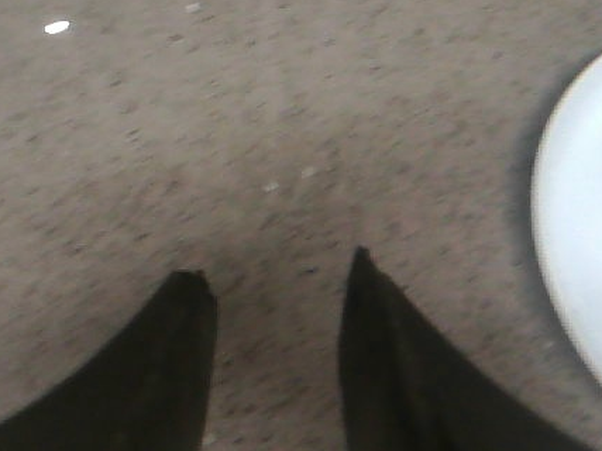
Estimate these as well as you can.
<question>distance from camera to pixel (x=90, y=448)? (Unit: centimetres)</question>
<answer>6.9 centimetres</answer>
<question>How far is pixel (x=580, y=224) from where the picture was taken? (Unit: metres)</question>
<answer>0.265 metres</answer>
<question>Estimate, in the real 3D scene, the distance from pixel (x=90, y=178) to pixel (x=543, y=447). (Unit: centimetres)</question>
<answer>21.9 centimetres</answer>
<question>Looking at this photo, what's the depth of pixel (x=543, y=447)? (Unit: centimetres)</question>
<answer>7.5 centimetres</answer>
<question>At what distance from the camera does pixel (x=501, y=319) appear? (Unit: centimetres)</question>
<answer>25.8 centimetres</answer>
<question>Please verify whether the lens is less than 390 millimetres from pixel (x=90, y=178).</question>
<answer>yes</answer>
